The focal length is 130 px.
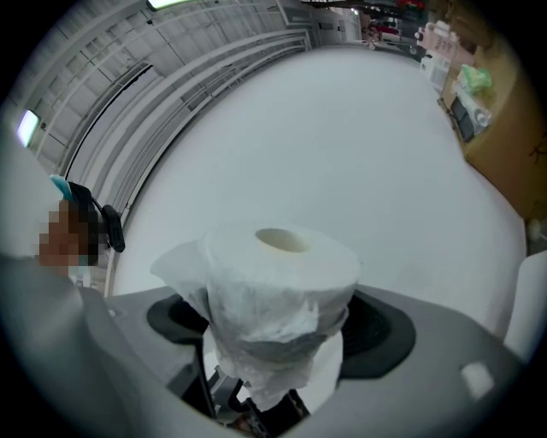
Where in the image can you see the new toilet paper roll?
(278,275)

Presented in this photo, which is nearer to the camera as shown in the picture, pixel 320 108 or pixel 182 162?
pixel 320 108

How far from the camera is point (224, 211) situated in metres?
0.437

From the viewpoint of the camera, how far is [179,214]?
1.775 ft

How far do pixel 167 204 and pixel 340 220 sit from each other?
86.3 cm

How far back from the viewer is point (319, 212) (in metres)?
0.325

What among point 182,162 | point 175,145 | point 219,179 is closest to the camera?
point 219,179

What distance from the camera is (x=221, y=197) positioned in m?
0.468

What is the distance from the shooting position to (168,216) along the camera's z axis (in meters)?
0.579

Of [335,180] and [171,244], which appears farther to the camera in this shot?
[171,244]

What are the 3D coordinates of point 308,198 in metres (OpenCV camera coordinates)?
(0.090, -0.059, 0.350)

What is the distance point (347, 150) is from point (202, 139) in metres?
0.925

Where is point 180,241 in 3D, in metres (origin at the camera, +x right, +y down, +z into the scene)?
(-0.402, 0.095, 0.472)

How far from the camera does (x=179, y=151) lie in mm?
881

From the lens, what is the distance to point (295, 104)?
21.96 inches

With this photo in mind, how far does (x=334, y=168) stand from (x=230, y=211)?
364mm

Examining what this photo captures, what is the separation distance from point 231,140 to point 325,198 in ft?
1.933

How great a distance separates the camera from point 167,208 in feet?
2.021
